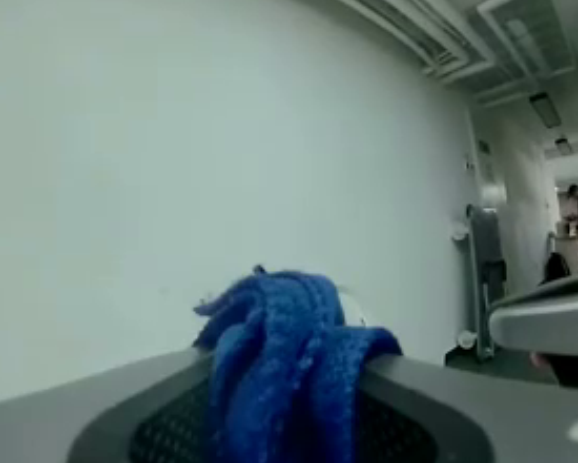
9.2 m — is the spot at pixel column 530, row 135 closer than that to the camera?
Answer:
Yes
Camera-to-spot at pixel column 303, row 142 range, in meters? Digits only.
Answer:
1.42
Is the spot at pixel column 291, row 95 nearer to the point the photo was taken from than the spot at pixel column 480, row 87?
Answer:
Yes
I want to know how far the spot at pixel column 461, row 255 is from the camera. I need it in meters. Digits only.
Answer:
2.37
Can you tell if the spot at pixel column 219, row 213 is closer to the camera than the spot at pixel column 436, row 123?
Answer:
Yes
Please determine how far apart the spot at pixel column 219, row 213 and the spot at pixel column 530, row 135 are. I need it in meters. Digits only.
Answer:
5.11
